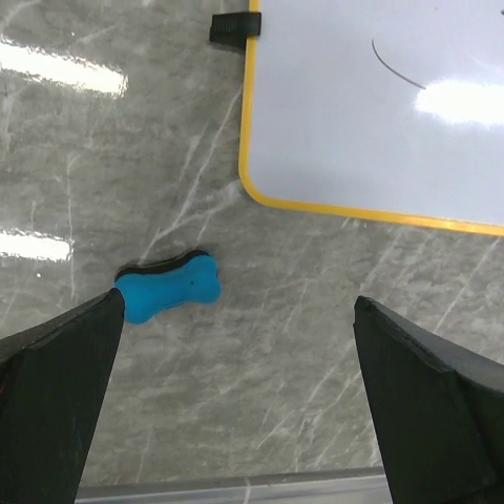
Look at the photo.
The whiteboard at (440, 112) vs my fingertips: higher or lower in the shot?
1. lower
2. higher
2.
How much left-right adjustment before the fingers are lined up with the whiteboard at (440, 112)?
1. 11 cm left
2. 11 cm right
2.
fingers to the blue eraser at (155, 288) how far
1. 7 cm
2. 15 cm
2.
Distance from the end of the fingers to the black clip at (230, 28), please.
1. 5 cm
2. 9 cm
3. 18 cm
3.
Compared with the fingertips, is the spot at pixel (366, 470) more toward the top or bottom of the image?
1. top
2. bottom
2.
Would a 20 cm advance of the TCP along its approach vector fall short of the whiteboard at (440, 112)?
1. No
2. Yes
1.
